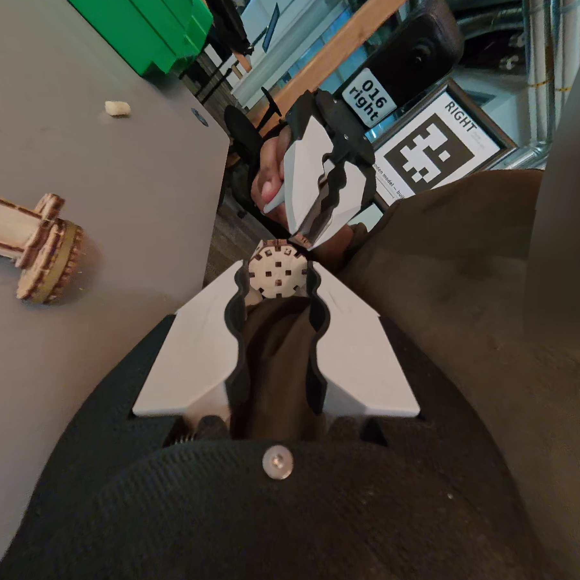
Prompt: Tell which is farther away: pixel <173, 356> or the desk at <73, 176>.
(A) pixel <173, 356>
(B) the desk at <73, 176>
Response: B

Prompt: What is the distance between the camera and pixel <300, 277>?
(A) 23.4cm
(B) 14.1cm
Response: B

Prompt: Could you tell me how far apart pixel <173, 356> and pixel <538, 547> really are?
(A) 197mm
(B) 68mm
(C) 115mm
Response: A

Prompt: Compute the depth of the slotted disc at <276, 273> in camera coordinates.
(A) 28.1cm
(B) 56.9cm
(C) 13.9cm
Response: C

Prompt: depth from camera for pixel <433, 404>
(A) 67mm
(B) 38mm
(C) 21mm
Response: A

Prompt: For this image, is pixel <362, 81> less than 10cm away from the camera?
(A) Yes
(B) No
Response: B

